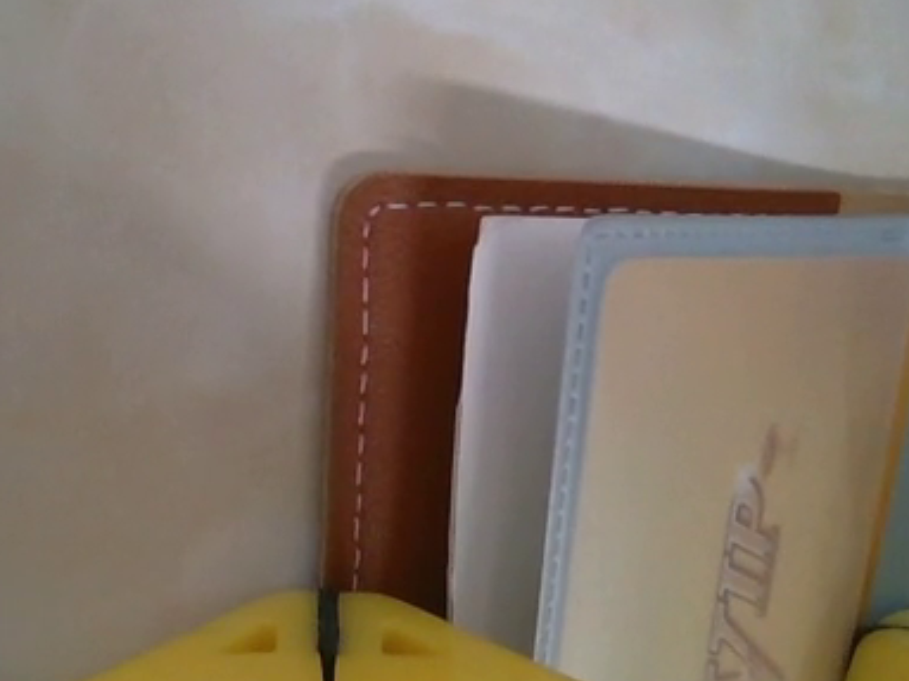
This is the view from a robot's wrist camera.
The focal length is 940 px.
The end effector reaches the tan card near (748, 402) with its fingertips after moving 43 mm to the right, 21 mm up and 12 mm forward.
